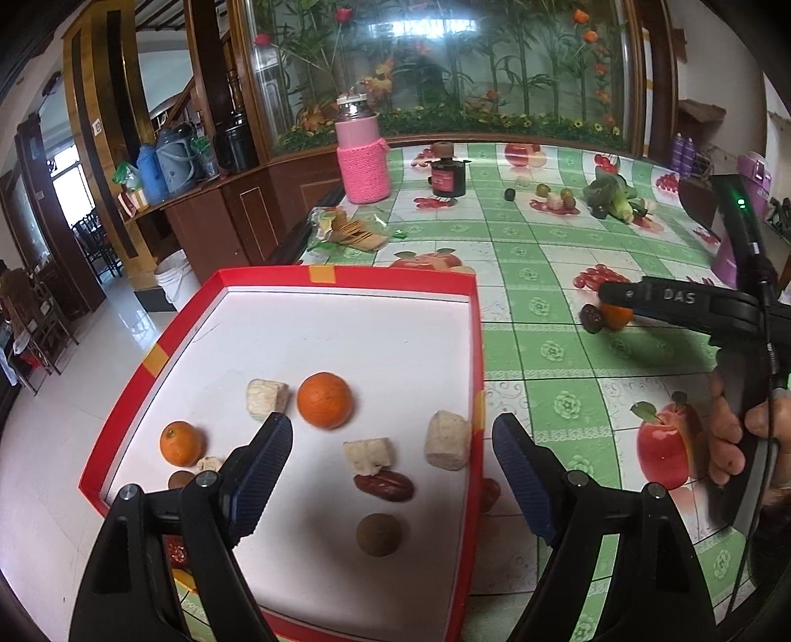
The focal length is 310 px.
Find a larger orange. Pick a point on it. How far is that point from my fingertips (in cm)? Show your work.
Where the fingertips would meet: pixel (392, 413), depth ≈ 13.1 cm
Larger orange: pixel (325, 402), depth ≈ 16.1 cm
Forward = object depth − fingertip depth = 16.1 − 13.1 = 3.0 cm
Right of the fingertips ≈ -3.6 cm
Down from the fingertips ≈ 0.3 cm
Total distance = √(forward² + right² + down²) = √(3.0² + (-3.6)² + 0.3²) = 4.7 cm
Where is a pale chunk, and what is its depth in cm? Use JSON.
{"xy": [449, 435], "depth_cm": 14.8}
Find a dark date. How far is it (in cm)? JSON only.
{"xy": [388, 484], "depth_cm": 13.9}
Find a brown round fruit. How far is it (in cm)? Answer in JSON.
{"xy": [179, 478], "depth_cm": 13.0}
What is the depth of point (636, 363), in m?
0.186
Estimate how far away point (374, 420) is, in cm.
18.1
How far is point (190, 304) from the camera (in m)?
0.244
